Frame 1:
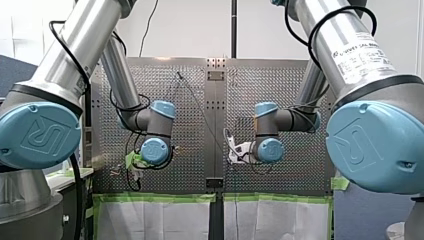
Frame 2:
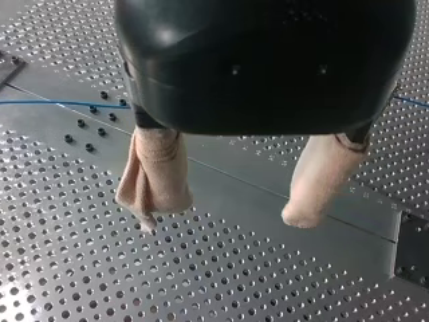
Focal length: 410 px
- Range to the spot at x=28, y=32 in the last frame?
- The spot at x=28, y=32 in the last frame sits about 64.7 cm away.
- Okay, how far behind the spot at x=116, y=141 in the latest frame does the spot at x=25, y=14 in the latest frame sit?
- I'd say 11.8 cm.
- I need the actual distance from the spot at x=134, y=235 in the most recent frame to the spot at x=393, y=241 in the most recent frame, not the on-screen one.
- They're about 33.1 cm apart.
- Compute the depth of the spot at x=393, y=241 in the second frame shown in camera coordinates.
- Depth: 52.6 cm.
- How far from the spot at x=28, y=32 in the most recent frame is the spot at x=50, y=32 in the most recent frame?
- Around 3.1 cm.
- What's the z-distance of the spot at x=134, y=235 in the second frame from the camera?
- It's about 47.8 cm away.
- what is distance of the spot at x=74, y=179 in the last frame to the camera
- Somewhere near 51.0 cm.
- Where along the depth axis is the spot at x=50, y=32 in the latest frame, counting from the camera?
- About 65.4 cm.
